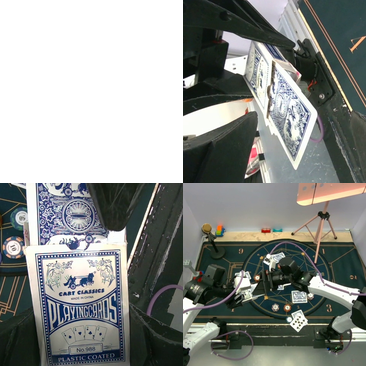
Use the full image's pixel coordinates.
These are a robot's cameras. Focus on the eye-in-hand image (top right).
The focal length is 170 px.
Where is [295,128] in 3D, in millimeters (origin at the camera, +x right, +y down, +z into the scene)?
(16, 28, 126)

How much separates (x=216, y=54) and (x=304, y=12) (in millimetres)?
393

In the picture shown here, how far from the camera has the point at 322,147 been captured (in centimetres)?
41.1

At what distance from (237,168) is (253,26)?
120 millimetres

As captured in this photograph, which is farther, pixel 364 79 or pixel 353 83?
pixel 353 83

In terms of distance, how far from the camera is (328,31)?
0.41m

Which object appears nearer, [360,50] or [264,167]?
[360,50]

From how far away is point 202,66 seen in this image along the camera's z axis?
0.19m

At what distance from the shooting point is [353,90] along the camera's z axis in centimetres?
33.4

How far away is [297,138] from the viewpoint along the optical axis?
124 millimetres

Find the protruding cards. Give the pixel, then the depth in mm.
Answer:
(290, 114), 129 mm

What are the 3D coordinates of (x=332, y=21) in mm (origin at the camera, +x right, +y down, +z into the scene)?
(144, -175, 396)

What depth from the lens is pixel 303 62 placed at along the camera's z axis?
1.341ft

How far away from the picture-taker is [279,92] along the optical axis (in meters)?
0.14

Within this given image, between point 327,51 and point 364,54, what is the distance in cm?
11.5

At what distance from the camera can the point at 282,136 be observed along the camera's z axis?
0.469 ft

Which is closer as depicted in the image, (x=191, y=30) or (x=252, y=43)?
(x=191, y=30)

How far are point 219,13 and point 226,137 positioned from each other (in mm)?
100
